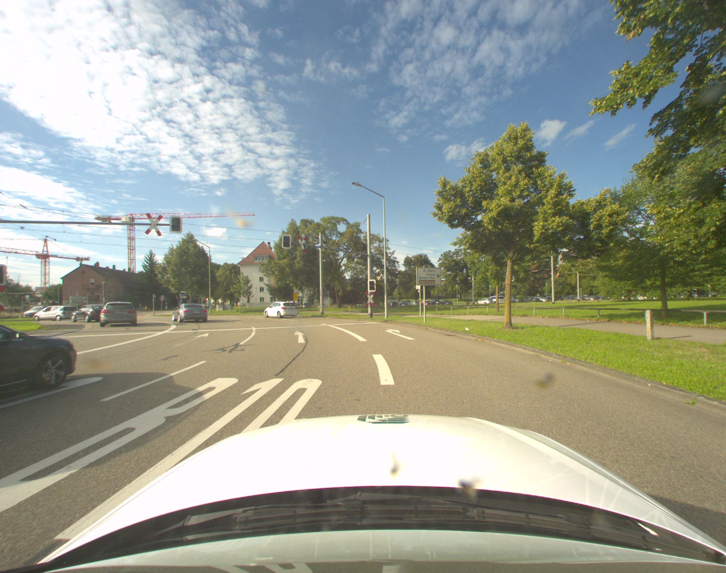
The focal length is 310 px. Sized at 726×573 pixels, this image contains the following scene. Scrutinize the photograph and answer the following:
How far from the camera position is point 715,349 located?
23.9 feet

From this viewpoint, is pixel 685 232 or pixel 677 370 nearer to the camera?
pixel 677 370

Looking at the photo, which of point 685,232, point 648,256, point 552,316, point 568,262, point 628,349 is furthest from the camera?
point 552,316

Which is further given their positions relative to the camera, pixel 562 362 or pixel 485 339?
pixel 485 339

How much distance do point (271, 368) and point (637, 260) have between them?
56.1 feet

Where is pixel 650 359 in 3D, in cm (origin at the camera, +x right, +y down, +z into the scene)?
(643, 161, 659)

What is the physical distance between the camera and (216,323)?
23.2 m

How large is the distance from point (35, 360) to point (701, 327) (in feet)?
63.9

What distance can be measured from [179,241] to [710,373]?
55.0 meters

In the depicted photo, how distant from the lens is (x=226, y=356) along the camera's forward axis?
336 inches

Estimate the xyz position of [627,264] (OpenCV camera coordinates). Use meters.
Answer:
(12.80, -1.06, 14.47)

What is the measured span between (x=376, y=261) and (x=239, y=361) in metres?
45.1

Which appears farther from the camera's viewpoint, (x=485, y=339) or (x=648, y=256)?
(x=648, y=256)

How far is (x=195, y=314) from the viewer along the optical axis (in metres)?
23.3

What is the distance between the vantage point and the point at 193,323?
77.0 feet

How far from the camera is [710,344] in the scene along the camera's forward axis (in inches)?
317

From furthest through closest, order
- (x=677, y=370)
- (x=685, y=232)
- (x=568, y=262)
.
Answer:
1. (x=568, y=262)
2. (x=685, y=232)
3. (x=677, y=370)

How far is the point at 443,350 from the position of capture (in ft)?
29.4

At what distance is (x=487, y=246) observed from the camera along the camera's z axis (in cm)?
1576

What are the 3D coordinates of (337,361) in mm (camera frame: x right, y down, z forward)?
(-601, 1802, 7590)

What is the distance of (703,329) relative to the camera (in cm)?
1098

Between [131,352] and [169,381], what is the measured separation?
476cm

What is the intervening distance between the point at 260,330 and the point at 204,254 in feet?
123
